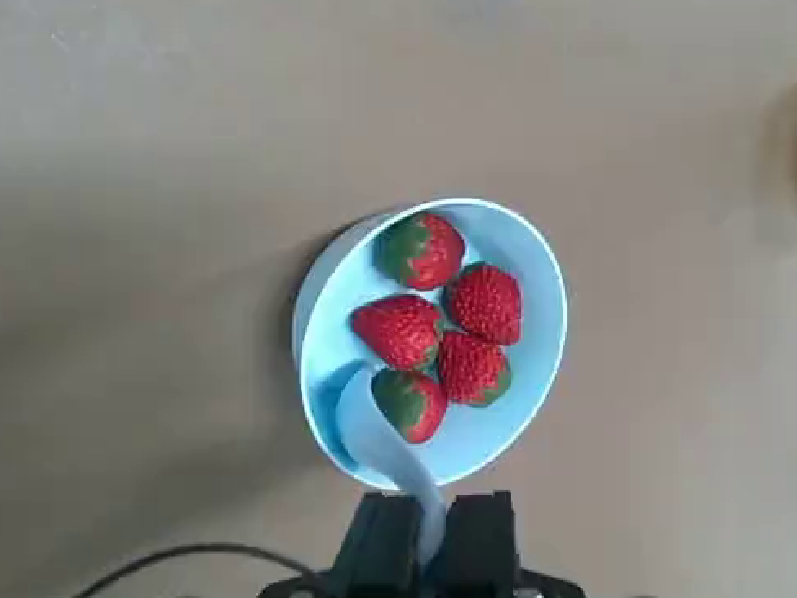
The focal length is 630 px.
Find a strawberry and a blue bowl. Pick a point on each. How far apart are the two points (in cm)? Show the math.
Strawberry: pixel (400, 325), depth ≈ 25.3 cm
Blue bowl: pixel (474, 432), depth ≈ 28.1 cm
Gap in the image plane ≈ 5.6 cm
Depth gap = 28.1 - 25.3 = 2.8 cm
Total distance = √(gap in the image plane² + depth gap²) = √(5.6² + 2.8²) = 6.3 cm
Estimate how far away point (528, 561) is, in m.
0.378
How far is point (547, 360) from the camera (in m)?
0.285
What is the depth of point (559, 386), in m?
0.358
